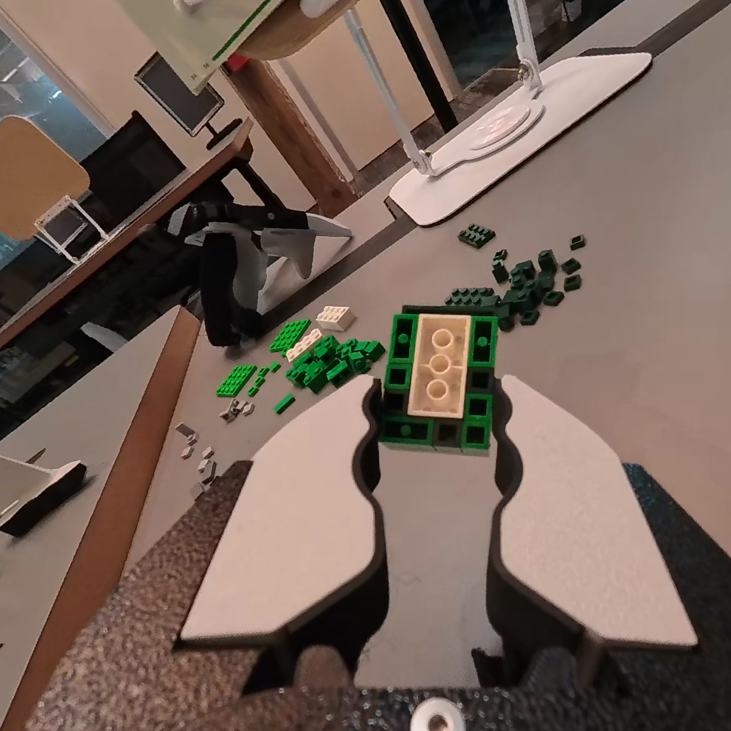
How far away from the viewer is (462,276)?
306 mm

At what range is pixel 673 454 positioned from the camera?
0.137m

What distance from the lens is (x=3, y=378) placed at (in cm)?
420.1

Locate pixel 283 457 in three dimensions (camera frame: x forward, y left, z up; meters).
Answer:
(0.097, 0.016, -0.020)

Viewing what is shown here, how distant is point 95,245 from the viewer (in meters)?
1.798

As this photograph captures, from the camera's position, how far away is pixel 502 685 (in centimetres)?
12.3

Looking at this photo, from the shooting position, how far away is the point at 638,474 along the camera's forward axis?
81mm

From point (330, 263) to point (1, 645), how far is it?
0.375 meters

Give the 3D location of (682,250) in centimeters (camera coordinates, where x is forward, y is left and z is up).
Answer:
(19.9, -15.1, 5.4)

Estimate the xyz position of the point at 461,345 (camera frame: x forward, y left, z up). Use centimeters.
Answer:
(13.7, -3.1, 0.5)

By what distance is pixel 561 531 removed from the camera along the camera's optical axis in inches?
2.79

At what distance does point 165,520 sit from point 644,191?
1.194 ft

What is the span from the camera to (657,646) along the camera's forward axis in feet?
0.171

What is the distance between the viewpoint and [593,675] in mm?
56

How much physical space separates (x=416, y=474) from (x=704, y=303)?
14.3 cm
